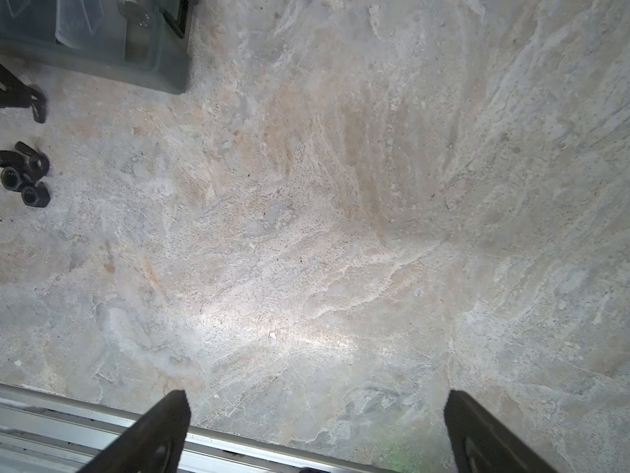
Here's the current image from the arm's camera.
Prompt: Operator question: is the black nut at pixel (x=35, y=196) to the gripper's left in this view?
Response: Yep.

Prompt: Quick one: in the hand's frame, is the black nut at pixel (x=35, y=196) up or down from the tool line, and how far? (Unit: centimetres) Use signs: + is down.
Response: -2.3

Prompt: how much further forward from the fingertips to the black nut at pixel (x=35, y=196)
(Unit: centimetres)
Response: 18.5

